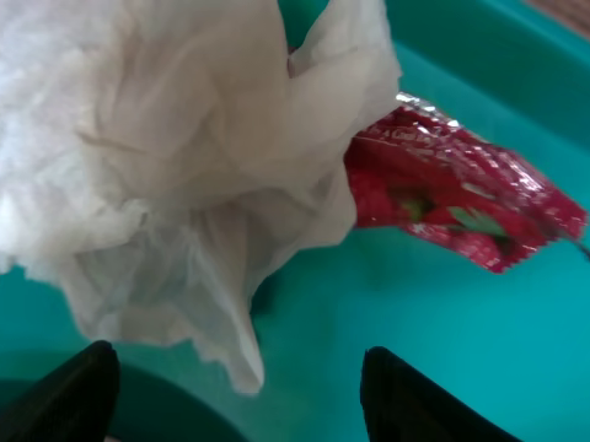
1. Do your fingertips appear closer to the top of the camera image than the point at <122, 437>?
Yes.
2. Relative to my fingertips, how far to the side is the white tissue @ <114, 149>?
It comes to 2.3 centimeters to the left.
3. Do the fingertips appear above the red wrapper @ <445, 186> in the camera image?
No.
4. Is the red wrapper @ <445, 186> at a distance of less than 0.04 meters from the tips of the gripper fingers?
no
